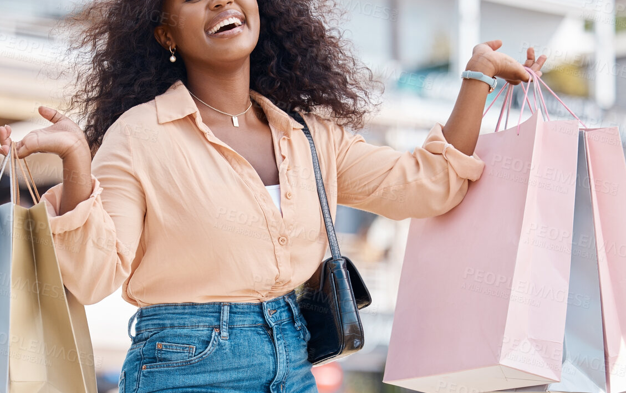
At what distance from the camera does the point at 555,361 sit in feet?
7.31

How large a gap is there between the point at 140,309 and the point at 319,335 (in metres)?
0.41

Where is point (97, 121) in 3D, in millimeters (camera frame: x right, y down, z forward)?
(-534, -187, 2488)

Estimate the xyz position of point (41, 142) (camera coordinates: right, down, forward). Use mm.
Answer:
(-520, -103, 1917)

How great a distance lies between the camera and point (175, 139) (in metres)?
2.18

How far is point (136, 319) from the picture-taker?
2.20 m

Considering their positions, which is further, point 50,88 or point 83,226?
point 50,88

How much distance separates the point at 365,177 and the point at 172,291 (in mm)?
621

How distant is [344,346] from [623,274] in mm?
721

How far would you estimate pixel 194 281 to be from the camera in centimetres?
209

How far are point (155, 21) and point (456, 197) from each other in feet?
2.80

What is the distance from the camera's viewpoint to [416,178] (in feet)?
8.03

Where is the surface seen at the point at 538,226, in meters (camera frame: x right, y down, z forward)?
(0.53, 0.07, 2.36)

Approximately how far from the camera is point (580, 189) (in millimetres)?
2477

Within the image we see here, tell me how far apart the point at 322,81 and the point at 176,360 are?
93 cm

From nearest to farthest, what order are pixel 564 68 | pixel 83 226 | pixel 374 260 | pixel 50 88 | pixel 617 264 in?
pixel 83 226 → pixel 617 264 → pixel 50 88 → pixel 374 260 → pixel 564 68

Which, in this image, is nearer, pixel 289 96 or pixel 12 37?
pixel 289 96

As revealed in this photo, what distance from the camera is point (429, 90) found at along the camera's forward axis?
18.8 meters

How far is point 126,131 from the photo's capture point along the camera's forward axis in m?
2.16

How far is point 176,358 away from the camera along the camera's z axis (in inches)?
80.0

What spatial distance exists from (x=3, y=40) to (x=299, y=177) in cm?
1277

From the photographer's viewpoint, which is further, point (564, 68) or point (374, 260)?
point (564, 68)

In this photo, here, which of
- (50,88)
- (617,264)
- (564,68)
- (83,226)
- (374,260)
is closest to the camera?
(83,226)
